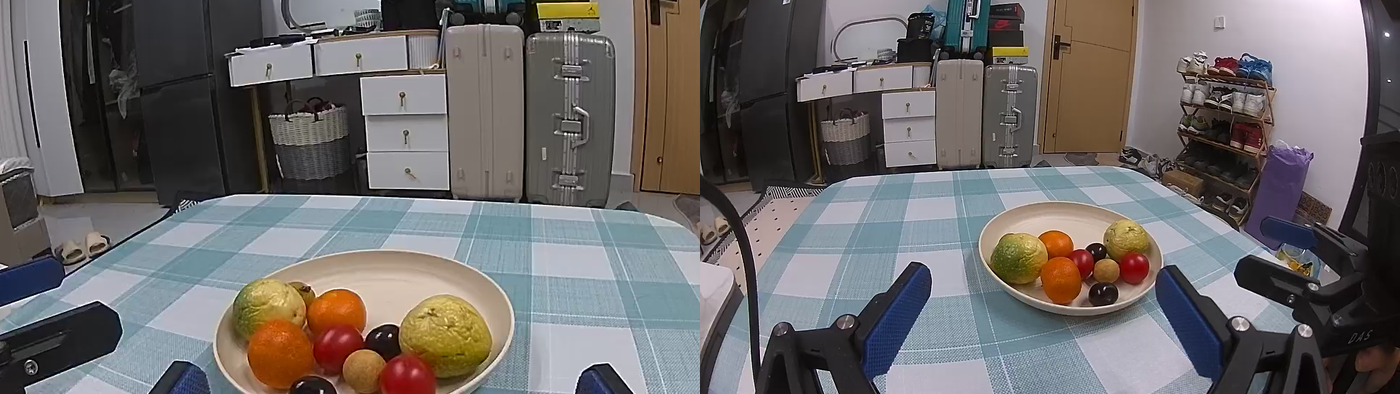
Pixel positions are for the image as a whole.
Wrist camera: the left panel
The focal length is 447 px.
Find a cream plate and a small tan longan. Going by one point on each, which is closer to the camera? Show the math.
Cream plate: at (444, 273), depth ≈ 35.6 cm
Small tan longan: at (363, 370), depth ≈ 23.9 cm
Comparison: 23.9 < 35.6
Answer: small tan longan
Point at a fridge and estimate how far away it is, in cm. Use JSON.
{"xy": [196, 63], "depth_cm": 203.5}
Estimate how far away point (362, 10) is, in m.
2.010
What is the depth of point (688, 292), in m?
0.325
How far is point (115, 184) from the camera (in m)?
2.804
